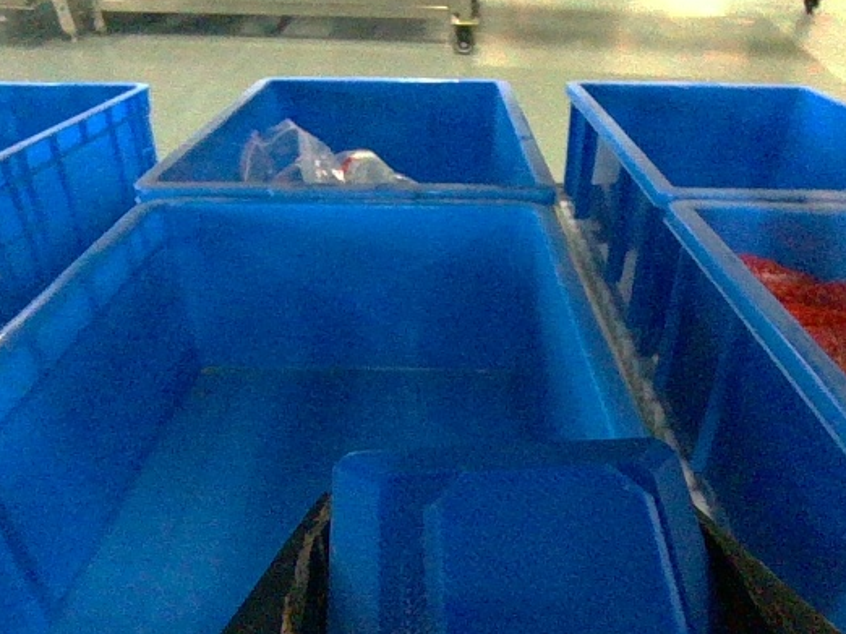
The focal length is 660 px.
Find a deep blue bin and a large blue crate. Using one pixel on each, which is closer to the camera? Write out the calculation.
Deep blue bin: pixel (517, 591), depth ≈ 7.1 cm
Large blue crate: pixel (49, 159), depth ≈ 68.9 cm
Compare the depths: 7.1 < 68.9
Answer: deep blue bin
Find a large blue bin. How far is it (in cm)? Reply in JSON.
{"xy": [122, 496], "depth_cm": 45.3}
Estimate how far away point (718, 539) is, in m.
0.08
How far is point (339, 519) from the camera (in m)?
0.08
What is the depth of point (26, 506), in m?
0.35
